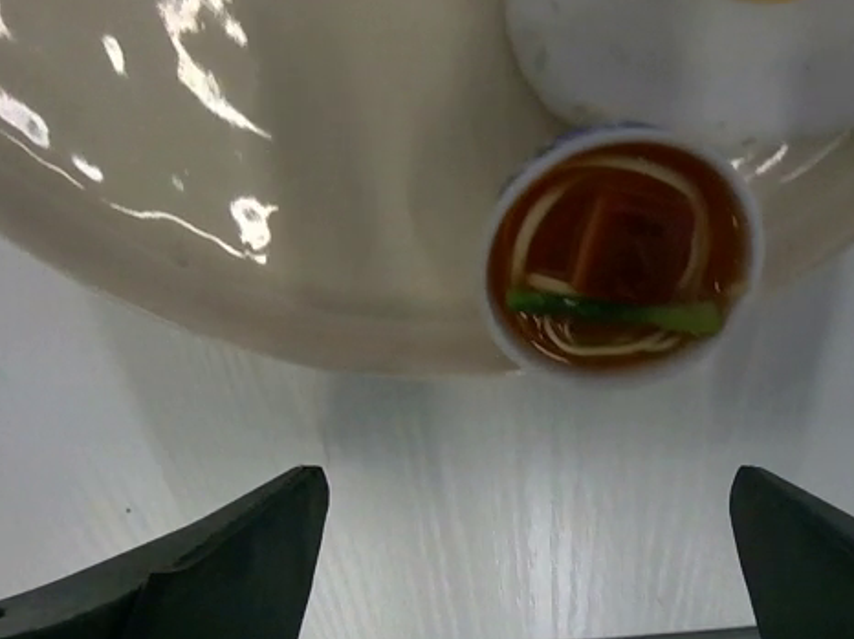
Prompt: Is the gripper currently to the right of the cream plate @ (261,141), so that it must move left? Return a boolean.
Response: true

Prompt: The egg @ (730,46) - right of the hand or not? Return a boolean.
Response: true

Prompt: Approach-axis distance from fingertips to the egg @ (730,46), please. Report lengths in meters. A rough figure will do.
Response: 0.04

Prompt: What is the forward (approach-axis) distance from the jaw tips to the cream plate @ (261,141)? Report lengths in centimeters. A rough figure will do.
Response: 3

